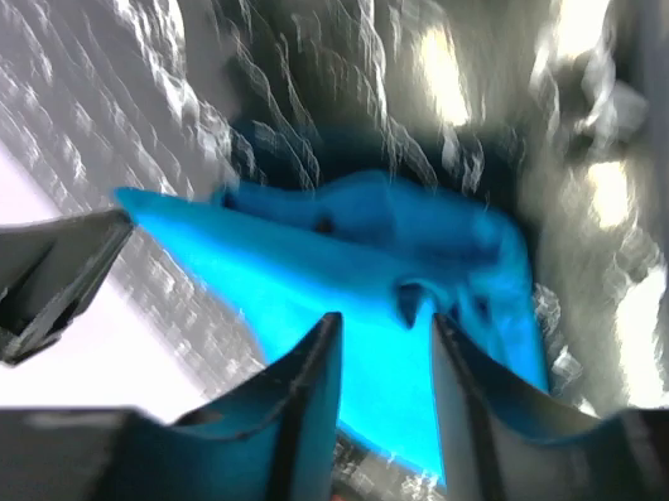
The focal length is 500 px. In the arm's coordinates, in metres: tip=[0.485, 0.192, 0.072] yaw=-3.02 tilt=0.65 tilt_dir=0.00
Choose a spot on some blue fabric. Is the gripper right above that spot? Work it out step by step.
Blue fabric: pixel (407, 253)
Going straight down, the gripper lands at: (477, 223)
Error right in the image ≈ -0.024 m
Error up in the image ≈ -0.021 m
Image right, in the arm's axes = (cos(yaw), sin(yaw)) = (cos(-3.02), sin(-3.02)) = (-0.993, -0.121)
Image up, in the arm's axes = (-sin(yaw), cos(yaw)) = (0.121, -0.993)
Move = error right * image right + error up * image up = -0.024 * (-0.993, -0.121) + (-0.021) * (0.121, -0.993) = (0.021, 0.024) m
Goal = tip + move = (0.485, 0.192) + (0.021, 0.024) = (0.506, 0.216) m
Length of the move = sqrt(0.021^2 + 0.024^2) = 0.032 m
Lined up (within 0.02 m)? 0.032 >= 0.02, so no
